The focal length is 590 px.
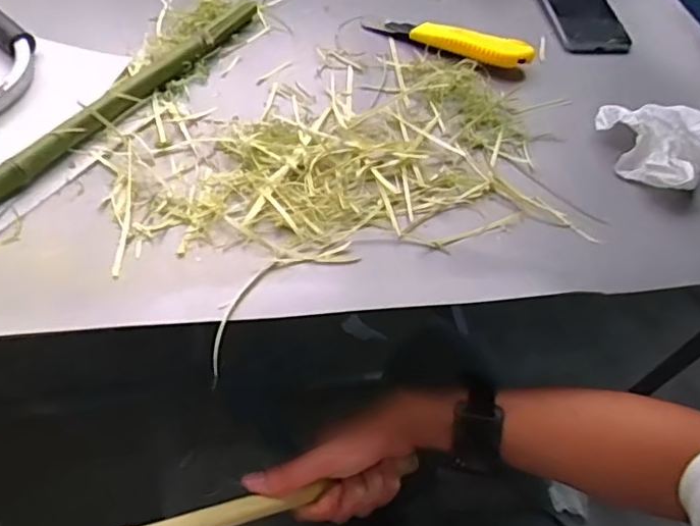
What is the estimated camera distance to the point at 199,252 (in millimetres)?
430

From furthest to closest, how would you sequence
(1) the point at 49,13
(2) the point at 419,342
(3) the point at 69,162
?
(2) the point at 419,342, (1) the point at 49,13, (3) the point at 69,162

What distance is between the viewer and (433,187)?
498 millimetres

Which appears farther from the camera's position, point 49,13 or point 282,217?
point 49,13

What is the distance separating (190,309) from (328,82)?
279mm

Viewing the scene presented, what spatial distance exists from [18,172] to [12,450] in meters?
0.85

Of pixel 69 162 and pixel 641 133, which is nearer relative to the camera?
pixel 69 162

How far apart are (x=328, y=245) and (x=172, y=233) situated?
117mm

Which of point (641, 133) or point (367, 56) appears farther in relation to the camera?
point (367, 56)

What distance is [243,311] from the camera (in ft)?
1.29

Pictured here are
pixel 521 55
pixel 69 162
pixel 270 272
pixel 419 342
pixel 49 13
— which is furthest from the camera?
pixel 419 342

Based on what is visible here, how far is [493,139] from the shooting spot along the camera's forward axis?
53.7 centimetres

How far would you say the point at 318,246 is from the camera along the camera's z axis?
447 mm

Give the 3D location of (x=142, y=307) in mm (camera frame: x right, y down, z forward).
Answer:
(-139, 29, 390)

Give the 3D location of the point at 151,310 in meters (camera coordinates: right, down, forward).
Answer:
(-0.132, 0.031, 0.389)

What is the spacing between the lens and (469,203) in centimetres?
49.0

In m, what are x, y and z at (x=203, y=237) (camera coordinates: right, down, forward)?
(-0.110, -0.019, 0.441)

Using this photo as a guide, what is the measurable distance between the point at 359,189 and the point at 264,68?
175 millimetres

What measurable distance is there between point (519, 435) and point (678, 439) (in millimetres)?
104

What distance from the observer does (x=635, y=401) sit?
1.416 feet

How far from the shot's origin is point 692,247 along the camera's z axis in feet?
2.39

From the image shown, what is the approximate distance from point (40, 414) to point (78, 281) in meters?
0.83

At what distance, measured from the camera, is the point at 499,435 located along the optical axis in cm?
45.8
